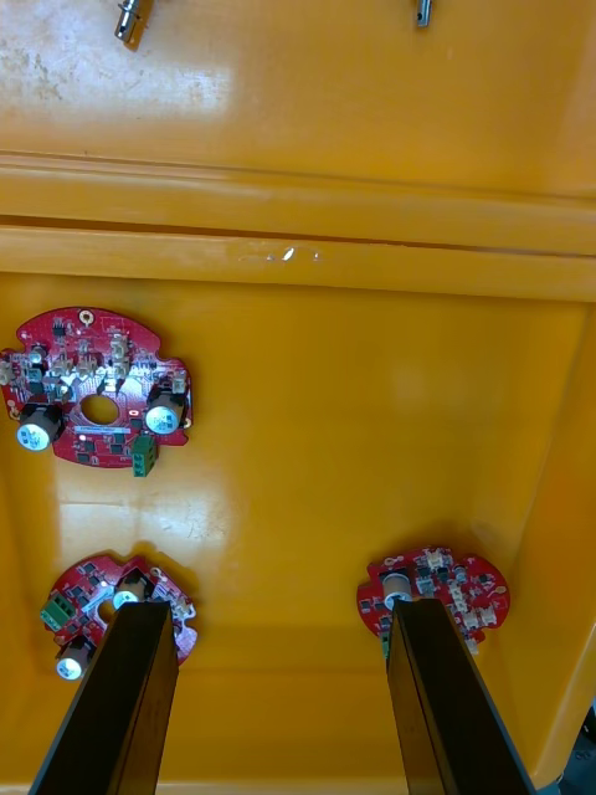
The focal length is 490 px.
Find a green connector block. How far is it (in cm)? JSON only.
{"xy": [143, 451], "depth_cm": 24.1}
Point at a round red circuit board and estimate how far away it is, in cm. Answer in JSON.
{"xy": [83, 589], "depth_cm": 28.7}
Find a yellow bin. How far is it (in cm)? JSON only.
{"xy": [371, 282], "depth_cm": 16.7}
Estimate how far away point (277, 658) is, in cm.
32.2
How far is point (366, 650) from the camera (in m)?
0.322
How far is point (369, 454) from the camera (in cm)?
26.6
